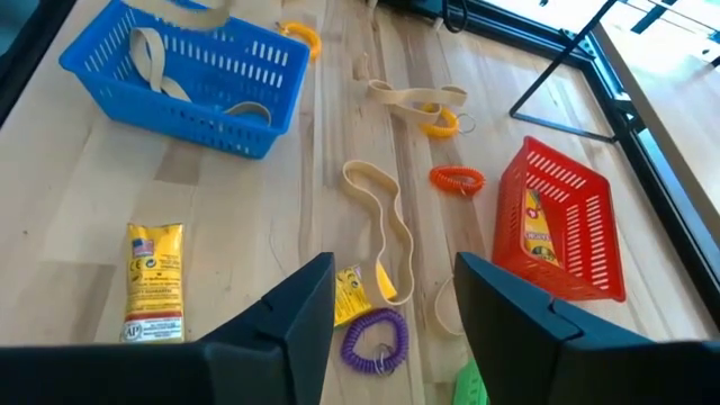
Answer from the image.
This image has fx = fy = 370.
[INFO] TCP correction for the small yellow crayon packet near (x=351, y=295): left by 24 millimeters, then down by 107 millimeters
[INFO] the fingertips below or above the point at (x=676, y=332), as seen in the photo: above
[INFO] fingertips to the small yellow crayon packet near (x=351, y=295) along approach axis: 137 millimeters
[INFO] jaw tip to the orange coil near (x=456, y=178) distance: 304 millimeters
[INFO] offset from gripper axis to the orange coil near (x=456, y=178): right by 85 millimeters, then down by 60 millimeters
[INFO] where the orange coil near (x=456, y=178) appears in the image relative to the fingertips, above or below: above
